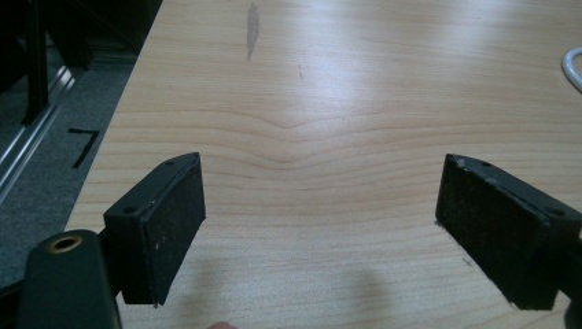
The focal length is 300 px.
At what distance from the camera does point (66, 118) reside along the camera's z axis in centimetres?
114.7

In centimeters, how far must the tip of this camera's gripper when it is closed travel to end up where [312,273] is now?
4.1

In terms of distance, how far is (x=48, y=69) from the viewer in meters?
1.32

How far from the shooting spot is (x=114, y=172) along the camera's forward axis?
0.447 ft

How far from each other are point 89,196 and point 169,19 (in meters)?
0.16

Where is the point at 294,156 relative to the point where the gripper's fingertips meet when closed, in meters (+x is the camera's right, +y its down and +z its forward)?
(-0.008, -0.006, 0.041)

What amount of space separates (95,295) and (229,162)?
10.1cm

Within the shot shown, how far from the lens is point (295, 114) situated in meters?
0.17

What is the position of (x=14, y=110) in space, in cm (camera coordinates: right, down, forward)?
(-107.3, -21.2, 114.7)

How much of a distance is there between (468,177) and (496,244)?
19mm

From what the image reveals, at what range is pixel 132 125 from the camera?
6.11 inches

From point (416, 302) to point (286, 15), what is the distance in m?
0.23

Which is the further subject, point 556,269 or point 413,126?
point 413,126

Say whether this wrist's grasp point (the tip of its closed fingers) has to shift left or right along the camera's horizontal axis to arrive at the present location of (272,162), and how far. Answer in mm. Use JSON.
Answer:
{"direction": "left", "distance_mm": 19}

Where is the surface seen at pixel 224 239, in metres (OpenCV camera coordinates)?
(-0.027, 0.030, 0.121)

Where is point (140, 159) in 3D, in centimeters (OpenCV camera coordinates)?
(-7.2, -0.2, 14.2)

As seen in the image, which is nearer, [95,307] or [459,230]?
[95,307]

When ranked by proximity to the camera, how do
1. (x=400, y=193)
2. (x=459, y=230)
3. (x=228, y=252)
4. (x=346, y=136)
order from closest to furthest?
1. (x=459, y=230)
2. (x=228, y=252)
3. (x=400, y=193)
4. (x=346, y=136)

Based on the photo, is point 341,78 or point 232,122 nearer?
point 232,122

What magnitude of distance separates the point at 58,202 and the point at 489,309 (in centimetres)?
113.3

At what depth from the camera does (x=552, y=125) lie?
0.634ft

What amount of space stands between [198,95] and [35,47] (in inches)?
53.52

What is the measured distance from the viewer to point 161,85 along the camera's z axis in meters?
0.18

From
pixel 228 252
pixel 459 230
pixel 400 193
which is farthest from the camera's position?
pixel 400 193

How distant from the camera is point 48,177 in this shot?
0.97m

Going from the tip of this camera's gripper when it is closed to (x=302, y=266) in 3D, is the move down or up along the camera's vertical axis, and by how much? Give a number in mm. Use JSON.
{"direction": "down", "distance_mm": 38}

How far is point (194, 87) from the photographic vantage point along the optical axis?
0.18 meters
